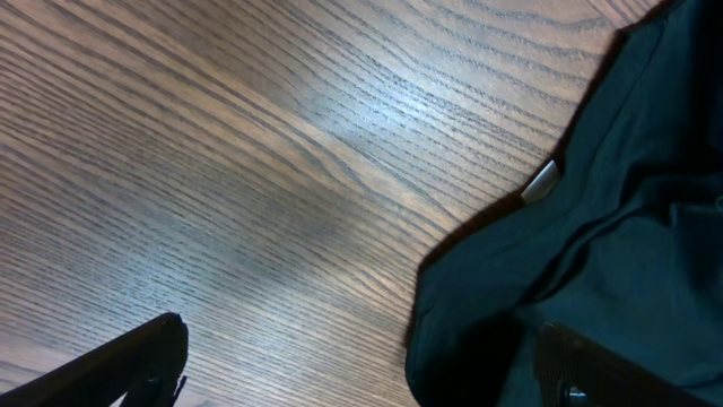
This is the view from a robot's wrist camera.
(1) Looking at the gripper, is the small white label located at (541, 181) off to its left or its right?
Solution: Right, I think.
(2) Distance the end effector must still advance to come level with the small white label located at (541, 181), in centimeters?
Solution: About 11.8cm, forward only.
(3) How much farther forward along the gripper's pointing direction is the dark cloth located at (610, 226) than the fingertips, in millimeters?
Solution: About 119mm, forward only.
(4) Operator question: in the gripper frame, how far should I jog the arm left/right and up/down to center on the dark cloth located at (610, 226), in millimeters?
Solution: You'd move 148mm to the right and 35mm down.
